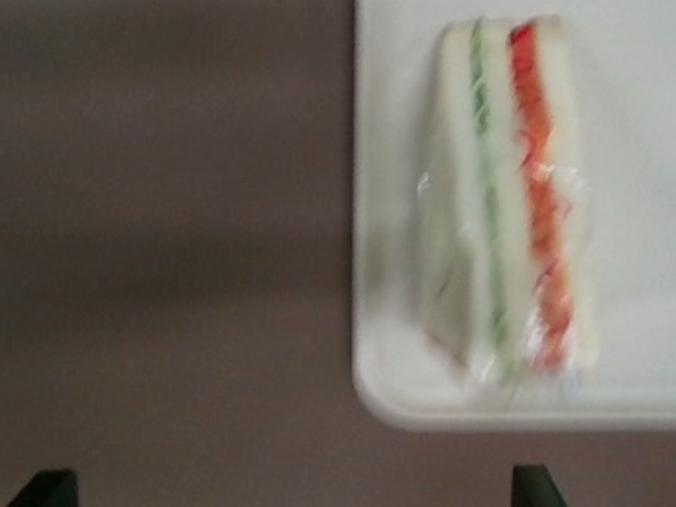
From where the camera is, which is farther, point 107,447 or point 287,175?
point 107,447

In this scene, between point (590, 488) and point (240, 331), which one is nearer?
point (240, 331)

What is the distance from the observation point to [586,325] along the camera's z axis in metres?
0.275

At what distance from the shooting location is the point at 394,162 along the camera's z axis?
1.104 feet

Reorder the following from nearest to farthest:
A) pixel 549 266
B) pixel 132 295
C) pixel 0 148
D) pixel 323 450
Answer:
pixel 549 266
pixel 0 148
pixel 132 295
pixel 323 450

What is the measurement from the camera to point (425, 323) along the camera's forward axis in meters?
0.358

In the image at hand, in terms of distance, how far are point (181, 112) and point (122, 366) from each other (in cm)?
13.2

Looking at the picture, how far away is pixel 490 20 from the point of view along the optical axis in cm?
31.1

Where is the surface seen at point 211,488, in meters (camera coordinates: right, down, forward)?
(-0.065, 0.122, 0.416)

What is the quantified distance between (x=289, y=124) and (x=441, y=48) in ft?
0.243

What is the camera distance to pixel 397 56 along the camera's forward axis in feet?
1.042

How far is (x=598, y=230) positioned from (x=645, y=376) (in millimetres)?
85

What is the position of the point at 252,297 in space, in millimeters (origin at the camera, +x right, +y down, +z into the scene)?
(-40, 20, 369)

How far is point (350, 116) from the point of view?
0.332 metres

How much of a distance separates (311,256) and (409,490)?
14.3 centimetres

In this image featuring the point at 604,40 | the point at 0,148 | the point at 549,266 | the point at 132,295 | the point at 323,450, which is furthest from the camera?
the point at 323,450

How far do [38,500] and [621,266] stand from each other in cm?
28.8

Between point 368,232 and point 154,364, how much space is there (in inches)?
4.97

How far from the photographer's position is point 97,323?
1.241ft

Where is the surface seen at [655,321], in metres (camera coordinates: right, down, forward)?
(0.155, 0.033, 0.364)

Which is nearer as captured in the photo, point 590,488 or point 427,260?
point 427,260

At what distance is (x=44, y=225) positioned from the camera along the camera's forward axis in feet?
1.175

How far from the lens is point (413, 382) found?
38.1cm
